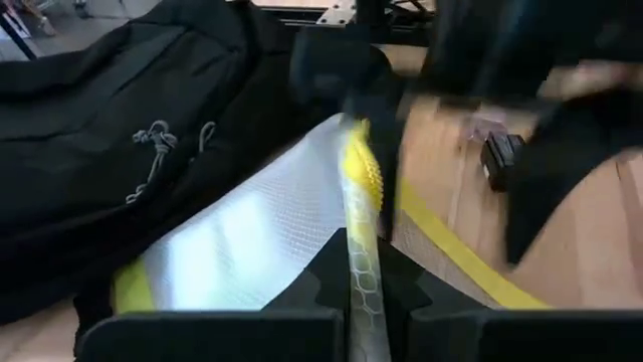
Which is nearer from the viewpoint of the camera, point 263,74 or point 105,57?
point 263,74

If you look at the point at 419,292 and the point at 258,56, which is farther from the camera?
the point at 258,56

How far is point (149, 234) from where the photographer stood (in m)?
0.268

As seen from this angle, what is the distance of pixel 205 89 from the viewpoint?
0.329 meters

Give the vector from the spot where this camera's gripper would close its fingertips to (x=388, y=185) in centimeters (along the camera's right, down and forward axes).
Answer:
(2.2, -1.8, 5.5)

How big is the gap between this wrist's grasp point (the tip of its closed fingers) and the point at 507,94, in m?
0.110

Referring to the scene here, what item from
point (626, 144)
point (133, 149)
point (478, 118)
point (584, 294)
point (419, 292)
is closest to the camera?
point (419, 292)

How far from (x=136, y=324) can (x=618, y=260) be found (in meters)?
0.304

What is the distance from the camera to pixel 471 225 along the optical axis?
0.263m

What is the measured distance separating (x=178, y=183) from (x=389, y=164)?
0.645 ft

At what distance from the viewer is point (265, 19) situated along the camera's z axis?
37.1 cm

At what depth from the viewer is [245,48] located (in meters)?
0.353

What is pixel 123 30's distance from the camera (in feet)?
1.332

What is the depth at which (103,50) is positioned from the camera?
38.9cm

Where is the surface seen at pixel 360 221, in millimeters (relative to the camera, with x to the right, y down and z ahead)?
(10, 11, 94)

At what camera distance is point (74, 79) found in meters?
0.372

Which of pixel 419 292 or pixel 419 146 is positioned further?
pixel 419 146

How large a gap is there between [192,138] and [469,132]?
0.274 metres

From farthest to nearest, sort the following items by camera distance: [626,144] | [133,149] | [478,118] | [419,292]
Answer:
[478,118] > [133,149] > [626,144] > [419,292]

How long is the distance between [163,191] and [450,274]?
240mm

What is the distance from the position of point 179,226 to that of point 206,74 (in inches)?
6.70

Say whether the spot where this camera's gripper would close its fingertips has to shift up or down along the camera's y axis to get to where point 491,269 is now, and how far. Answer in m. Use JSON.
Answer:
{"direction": "down", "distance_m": 0.044}

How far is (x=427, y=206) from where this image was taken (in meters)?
0.280

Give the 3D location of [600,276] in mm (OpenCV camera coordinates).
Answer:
(192, 64, 224)

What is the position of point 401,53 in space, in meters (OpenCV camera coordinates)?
(0.108, -0.182, 0.454)

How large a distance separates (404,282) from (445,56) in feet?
0.399

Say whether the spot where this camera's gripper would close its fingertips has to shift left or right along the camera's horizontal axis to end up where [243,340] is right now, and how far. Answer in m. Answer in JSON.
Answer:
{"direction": "left", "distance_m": 0.019}
